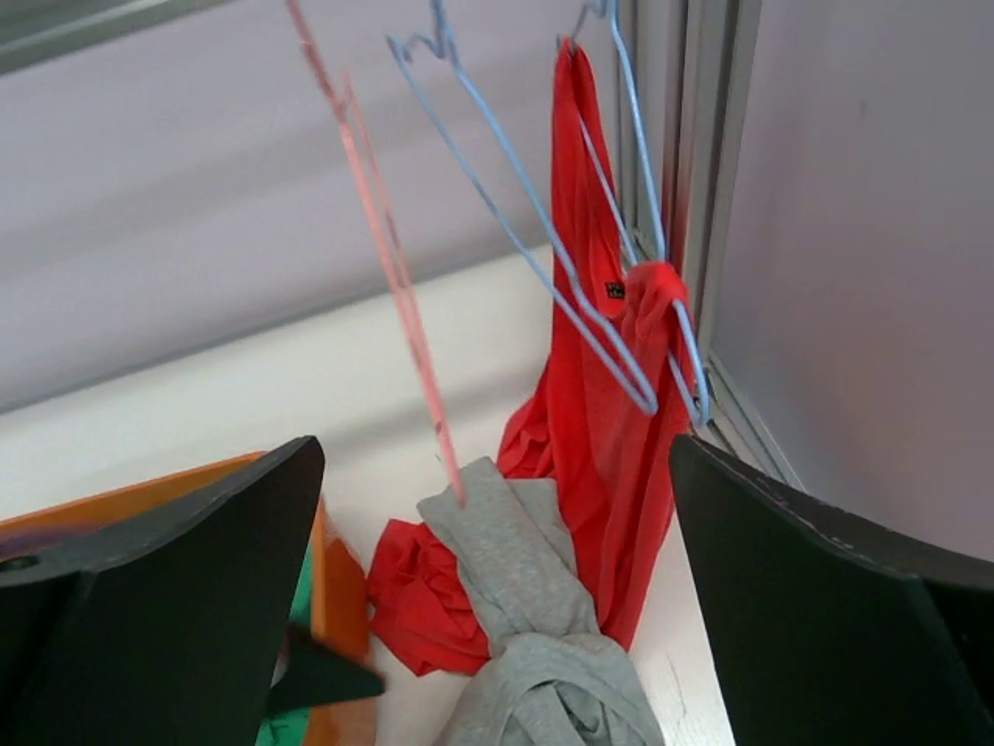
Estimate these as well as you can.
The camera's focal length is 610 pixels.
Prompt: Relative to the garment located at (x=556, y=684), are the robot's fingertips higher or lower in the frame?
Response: higher

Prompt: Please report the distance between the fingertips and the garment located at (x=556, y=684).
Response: about 39 cm

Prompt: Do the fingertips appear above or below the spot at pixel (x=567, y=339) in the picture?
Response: below

